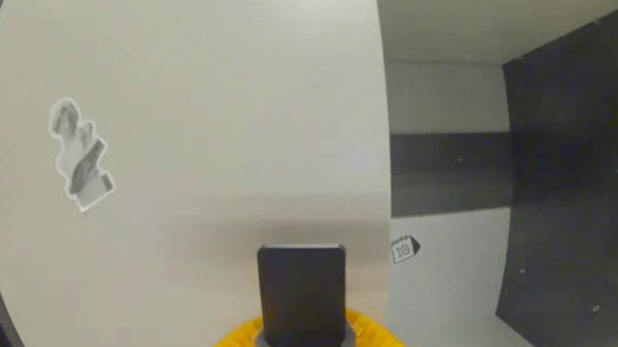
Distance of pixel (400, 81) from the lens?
0.311 metres.
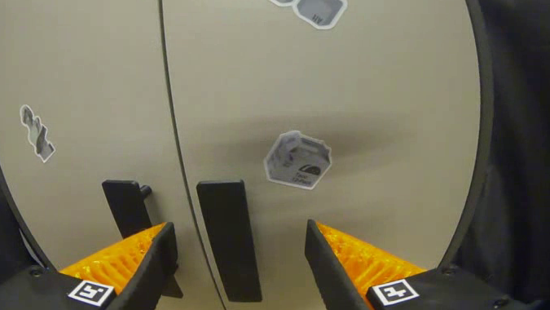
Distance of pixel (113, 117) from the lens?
0.168 metres.
